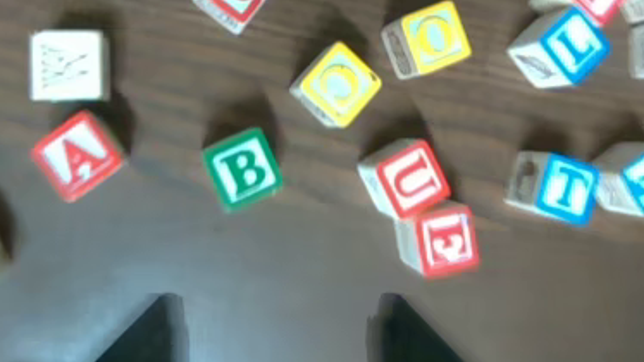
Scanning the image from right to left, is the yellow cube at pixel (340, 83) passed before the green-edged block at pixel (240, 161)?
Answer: Yes
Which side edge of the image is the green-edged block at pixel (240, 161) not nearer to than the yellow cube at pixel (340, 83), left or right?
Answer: Right
